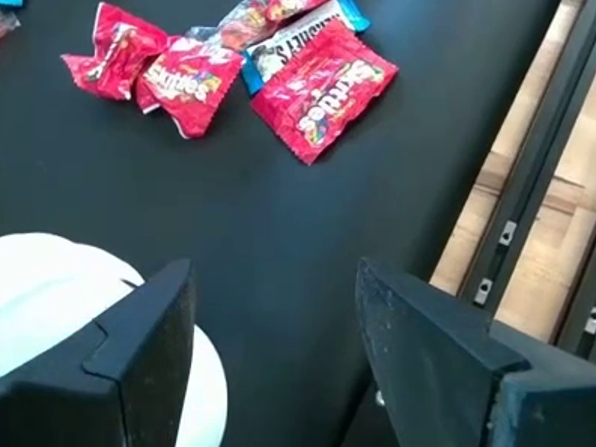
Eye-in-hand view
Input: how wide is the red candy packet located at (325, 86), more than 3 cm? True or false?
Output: True
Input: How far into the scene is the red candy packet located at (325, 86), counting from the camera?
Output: Roughly 31.8 cm
